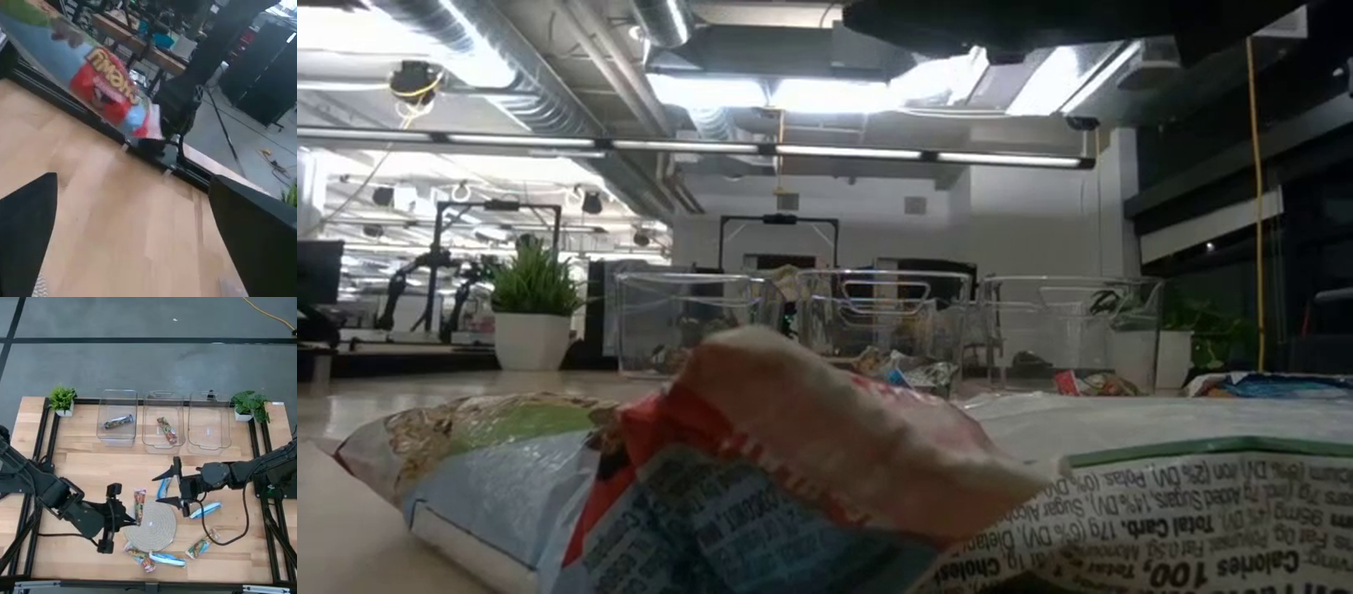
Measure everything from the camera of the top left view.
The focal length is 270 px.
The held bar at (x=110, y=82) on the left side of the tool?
Yep
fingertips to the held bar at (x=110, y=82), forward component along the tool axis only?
3.5 cm
